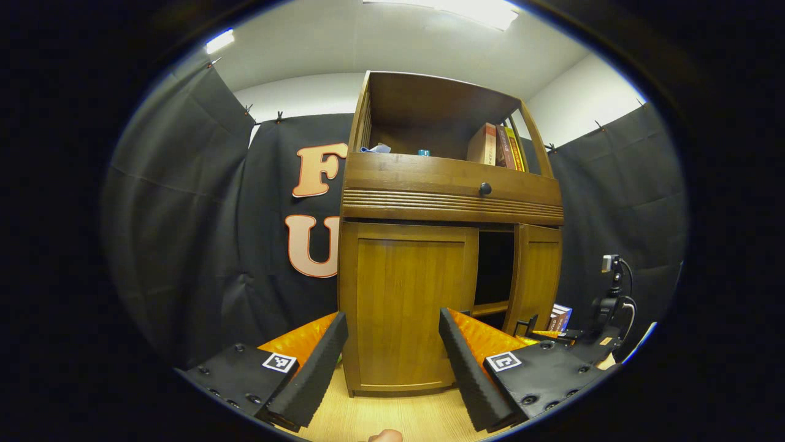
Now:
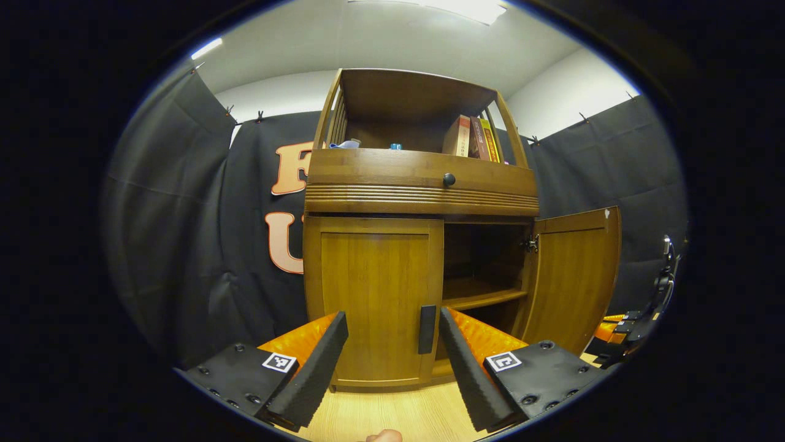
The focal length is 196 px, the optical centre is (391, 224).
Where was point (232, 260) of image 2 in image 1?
[249, 261]
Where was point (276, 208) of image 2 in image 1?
[297, 210]
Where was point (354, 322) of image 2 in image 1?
[387, 328]
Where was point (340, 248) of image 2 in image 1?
[378, 254]
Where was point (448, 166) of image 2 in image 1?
[482, 175]
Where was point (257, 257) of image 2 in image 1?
[275, 259]
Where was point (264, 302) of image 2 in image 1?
[280, 304]
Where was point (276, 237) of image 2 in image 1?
[296, 240]
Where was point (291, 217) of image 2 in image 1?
[312, 220]
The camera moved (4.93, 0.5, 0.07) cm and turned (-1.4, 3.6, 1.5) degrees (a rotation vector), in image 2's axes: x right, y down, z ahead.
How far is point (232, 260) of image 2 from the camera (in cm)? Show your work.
Same point in image 1: (249, 261)
Lens distortion: too large to triangulate
Depth by eye ≈ 70.3 cm
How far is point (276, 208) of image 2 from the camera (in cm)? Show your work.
Same point in image 1: (297, 210)
Lens distortion: too large to triangulate
Depth by eye ≈ 82.3 cm
